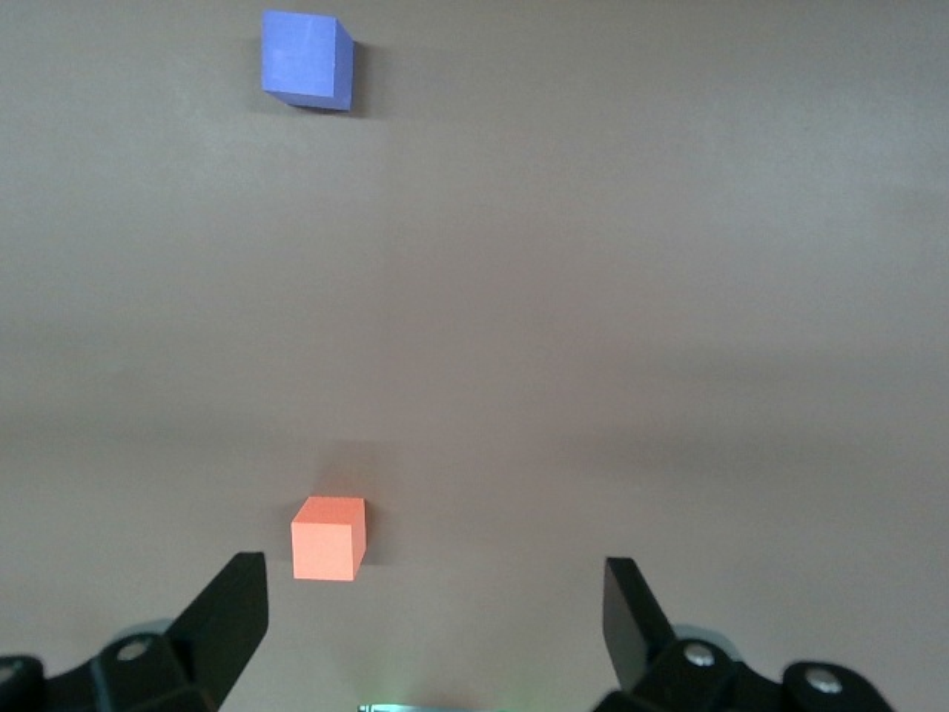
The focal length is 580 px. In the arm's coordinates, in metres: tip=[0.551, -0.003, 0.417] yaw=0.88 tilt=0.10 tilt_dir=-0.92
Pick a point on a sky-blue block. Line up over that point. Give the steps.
Sky-blue block: pixel (307, 48)
Where the gripper would land: (472, 329)
Offset right in the image ≈ -0.129 m
Offset up in the image ≈ 0.242 m
Image right, in the arm's axes = (cos(yaw), sin(yaw)) = (cos(0.88), sin(0.88)) = (0.637, 0.771)
Image up, in the arm's axes = (-sin(yaw), cos(yaw)) = (-0.771, 0.637)
Move = offset right × image right + offset up × image up = -0.129 × (0.637, 0.771) + 0.242 × (-0.771, 0.637) = (-0.269, 0.055) m
New position = tip + move = (0.551, -0.003) + (-0.269, 0.055) = (0.282, 0.052) m
Distance to move = √((-0.269)² + 0.055²) = 0.275 m
Lined up already (within 0.02 m)? 0.275 ≥ 0.02, so no
